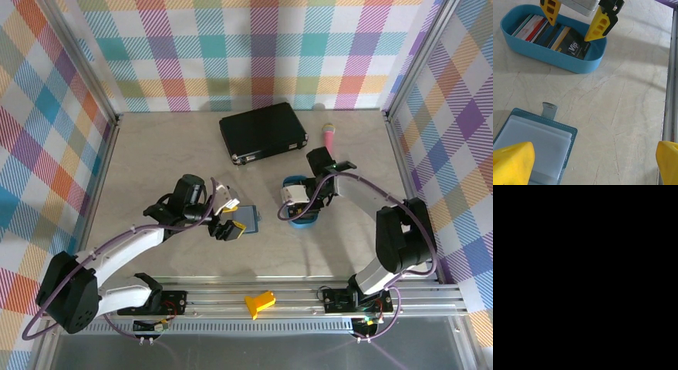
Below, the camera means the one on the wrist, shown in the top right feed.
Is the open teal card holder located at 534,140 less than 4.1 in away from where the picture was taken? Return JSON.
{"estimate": false}

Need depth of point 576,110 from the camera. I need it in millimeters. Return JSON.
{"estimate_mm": 259}

